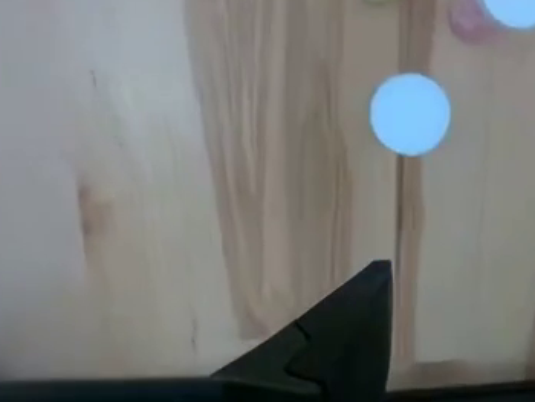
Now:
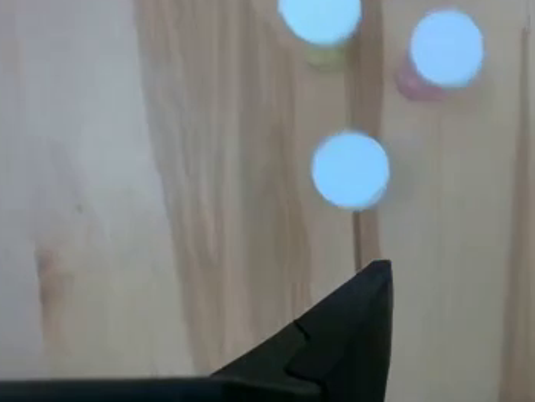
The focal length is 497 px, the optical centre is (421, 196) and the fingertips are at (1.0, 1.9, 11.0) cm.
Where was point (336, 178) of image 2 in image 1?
[395, 124]
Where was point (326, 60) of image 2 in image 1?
out of view
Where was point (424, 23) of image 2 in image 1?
out of view
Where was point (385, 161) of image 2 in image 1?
[447, 107]
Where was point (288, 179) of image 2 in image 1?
[332, 117]
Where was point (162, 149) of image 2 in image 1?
[203, 81]
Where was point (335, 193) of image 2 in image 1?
[394, 140]
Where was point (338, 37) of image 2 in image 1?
out of view
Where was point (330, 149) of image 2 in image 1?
[390, 91]
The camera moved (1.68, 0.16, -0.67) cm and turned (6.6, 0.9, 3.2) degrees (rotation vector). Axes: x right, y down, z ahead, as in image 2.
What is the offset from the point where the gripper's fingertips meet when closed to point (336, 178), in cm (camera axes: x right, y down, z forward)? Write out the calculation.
In image 1: (395, 124)
Lens distortion: small
With the camera's turn undone = (395, 124) rotated by (-6.6, -0.9, -3.2) degrees = (385, 183)
Disparity in x = 385 − 336 = 49 px
Pixels from centre = 385 − 421 = -36 px
Depth = (focal length × move right − pixels from centre × move ahead) ÷ disparity = (497 × 1.68 − (-36) × (-0.67)) ÷ 49 = (834.96 − 24.12) ÷ 49 = 810.84 ÷ 49 = 16.5 cm
Right of the camera = (x − centre x) × depth ÷ focal length = (336 − 421) × 16.5 ÷ 497 = -2.8 cm
Down from the camera = (y − centre y) × depth ÷ focal length = (178 − 196) × 16.5 ÷ 497 = -0.6 cm
Offset = (right, down, depth) − fingertips = (-2.8, -0.6, 16.5) − (1.0, 1.9, 11.0) = (-3.8, -2.5, 5.5) cm
Between the fingers? no
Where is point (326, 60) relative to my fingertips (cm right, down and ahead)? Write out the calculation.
In image 1: out of view, so can't triangulate
Depth ≈ 21.4 cm
Right of the camera = (x − centre x) × depth ÷ focal length = (326 − 421) × 21.4 ÷ 497 = -4.1 cm
Down from the camera = (y − centre y) × depth ÷ focal length = (60 − 196) × 21.4 ÷ 497 = -5.9 cm
Offset = (right, down, depth) − fingertips = (-4.1, -5.9, 21.4) − (1.0, 1.9, 11.0) = (-5.1, -7.8, 10.4) cm
Between the fingers? no
